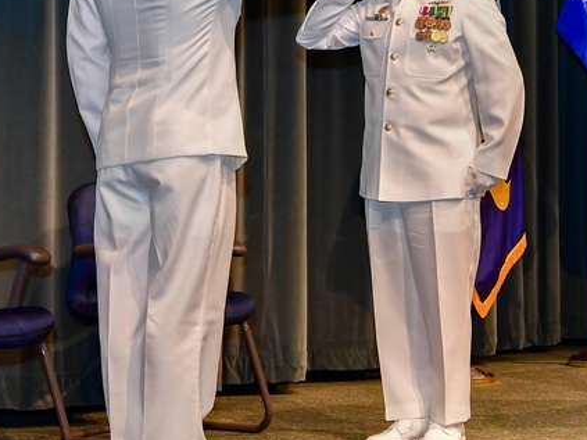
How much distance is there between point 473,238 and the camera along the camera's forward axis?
4159 millimetres

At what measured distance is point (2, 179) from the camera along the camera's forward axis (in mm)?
4693

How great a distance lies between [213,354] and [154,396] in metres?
0.25

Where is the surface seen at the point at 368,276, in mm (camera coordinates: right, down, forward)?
(319, 240, 5639)

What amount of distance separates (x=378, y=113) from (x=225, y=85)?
90 centimetres

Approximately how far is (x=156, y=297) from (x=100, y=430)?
1.26 metres

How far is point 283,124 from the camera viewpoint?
5.36 metres

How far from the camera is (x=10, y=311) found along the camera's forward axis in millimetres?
3795

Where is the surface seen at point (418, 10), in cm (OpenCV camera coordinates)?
(40, -67, 417)

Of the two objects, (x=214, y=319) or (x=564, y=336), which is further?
(x=564, y=336)

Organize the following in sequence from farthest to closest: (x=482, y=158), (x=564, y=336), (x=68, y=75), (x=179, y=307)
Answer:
1. (x=564, y=336)
2. (x=68, y=75)
3. (x=482, y=158)
4. (x=179, y=307)

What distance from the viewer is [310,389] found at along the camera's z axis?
5.40 m

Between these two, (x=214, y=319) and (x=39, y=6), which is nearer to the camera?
(x=214, y=319)

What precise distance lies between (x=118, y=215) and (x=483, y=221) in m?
2.53

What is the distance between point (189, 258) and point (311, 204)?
2.25 meters

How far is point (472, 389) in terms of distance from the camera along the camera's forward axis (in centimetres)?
539

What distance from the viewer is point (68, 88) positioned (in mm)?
4846

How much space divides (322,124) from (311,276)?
0.65m

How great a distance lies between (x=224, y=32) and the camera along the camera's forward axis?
3.46 metres

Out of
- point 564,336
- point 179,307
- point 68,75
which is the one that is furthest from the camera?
point 564,336

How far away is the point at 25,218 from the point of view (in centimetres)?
472

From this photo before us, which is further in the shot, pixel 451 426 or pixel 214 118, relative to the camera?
pixel 451 426

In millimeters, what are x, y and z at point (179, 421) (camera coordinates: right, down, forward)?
(-285, 502, 3346)
